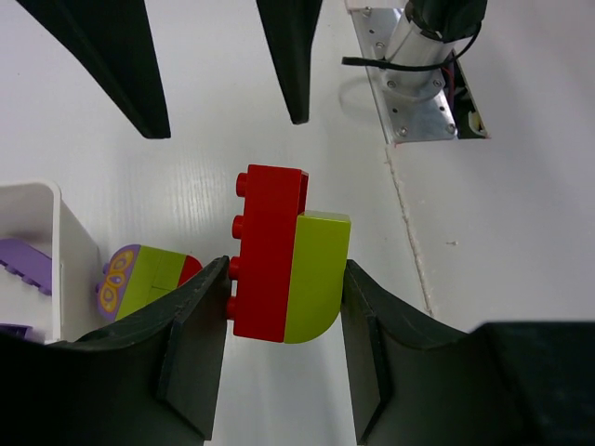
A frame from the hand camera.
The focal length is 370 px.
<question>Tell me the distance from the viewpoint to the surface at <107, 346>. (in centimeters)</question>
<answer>6.1 cm, roughly.</answer>
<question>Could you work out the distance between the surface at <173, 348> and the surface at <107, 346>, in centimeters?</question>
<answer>It's about 2.0 cm.</answer>
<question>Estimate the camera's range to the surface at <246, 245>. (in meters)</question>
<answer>Estimated at 0.132 m.</answer>
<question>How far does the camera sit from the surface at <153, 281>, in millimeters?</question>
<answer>Maybe 290 mm.</answer>
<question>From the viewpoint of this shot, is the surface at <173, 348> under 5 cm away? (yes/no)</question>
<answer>no</answer>
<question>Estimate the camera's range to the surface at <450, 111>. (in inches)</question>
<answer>I'd estimate 17.1 in.</answer>
